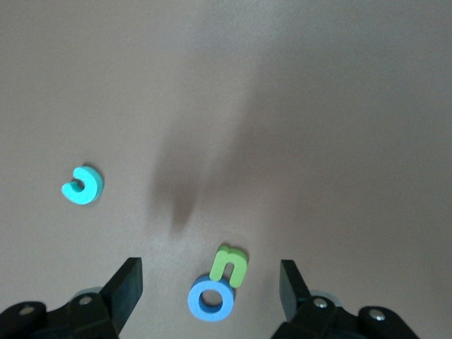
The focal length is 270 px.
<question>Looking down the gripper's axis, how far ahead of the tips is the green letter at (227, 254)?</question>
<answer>2.4 cm.</answer>
